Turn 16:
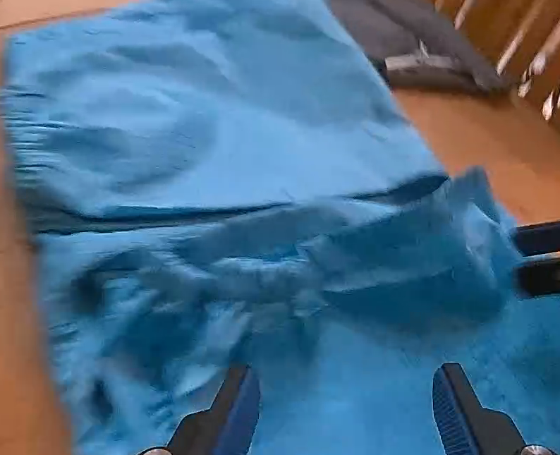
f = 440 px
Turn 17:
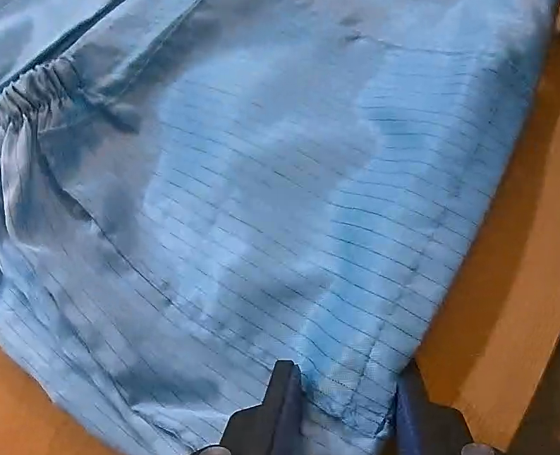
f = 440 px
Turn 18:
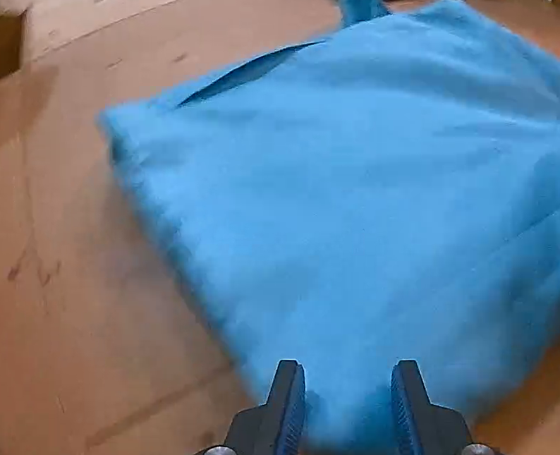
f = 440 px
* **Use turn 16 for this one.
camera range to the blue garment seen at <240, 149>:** 25 cm
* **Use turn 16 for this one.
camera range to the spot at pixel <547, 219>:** 34 cm
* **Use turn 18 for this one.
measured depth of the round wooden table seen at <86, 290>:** 24 cm
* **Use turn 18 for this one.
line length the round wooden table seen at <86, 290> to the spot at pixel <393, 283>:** 17 cm
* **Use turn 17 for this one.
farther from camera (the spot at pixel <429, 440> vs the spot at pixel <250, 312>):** the spot at pixel <250, 312>
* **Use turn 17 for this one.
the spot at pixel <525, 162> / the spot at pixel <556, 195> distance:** 2 cm
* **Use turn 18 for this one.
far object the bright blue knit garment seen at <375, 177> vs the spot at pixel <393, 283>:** the bright blue knit garment seen at <375, 177>
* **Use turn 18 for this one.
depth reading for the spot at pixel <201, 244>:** 21 cm
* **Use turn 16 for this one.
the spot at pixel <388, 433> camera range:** 18 cm
